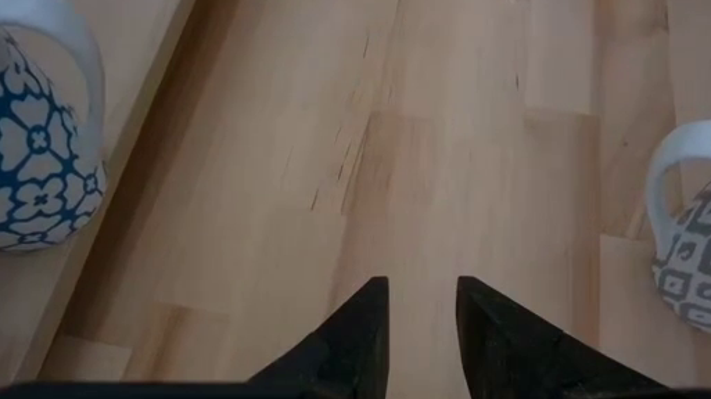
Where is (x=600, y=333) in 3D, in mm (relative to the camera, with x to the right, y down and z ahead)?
(125, 68, 216)

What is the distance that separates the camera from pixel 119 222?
0.865 feet

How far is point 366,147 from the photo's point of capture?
0.28 metres

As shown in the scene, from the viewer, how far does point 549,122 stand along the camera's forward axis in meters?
0.27

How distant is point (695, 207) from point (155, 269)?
0.27 metres

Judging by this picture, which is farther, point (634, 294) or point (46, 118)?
point (634, 294)

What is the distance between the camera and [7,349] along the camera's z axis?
192mm

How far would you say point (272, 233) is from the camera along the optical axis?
25.4cm

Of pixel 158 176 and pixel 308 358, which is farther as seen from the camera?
pixel 158 176

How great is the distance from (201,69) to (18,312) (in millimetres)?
180

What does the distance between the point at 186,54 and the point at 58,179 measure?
152mm

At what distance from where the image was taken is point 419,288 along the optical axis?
9.21 inches

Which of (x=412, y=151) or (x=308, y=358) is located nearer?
(x=308, y=358)

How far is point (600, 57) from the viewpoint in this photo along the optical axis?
0.29m

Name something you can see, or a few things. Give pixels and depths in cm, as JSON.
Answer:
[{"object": "blue-flowered mug", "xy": [11, 128], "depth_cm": 17.1}]

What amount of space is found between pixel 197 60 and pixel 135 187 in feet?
0.33

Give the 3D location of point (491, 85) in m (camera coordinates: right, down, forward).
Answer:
(0.088, -0.074, 0.288)

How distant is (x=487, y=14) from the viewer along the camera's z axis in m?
0.32
